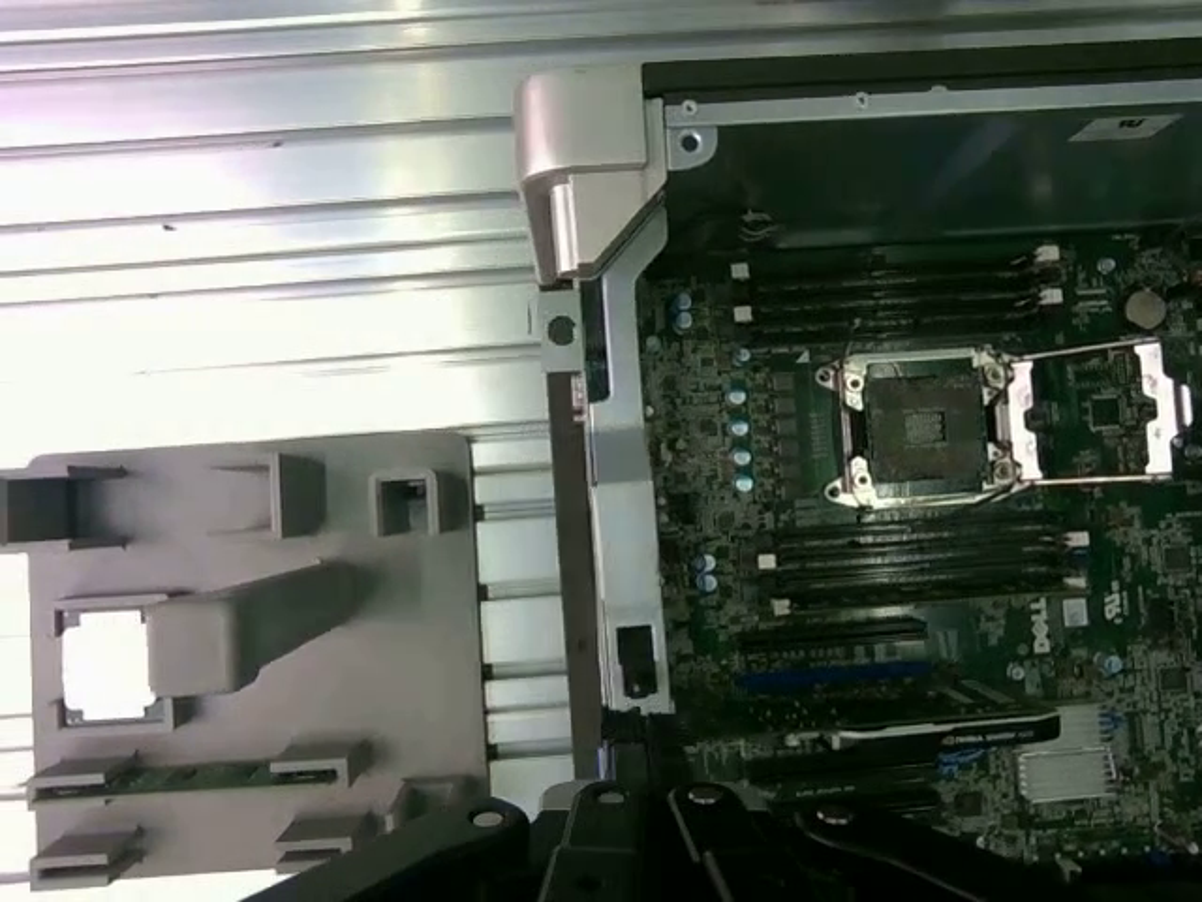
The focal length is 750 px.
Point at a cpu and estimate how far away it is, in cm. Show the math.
Position in the image: (106, 664)
Endpoints: (104, 611), (110, 720)
Size in pixels = √((110 - 104)² + (720 - 611)²) = 109 px
Real size ≈ 5.1 cm
Depth = focal length · real size / size in pixels = 750 · 5.1 / 109 = 35.1 cm
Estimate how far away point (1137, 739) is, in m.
0.36
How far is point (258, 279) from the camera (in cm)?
37.5
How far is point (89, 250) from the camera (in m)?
0.37
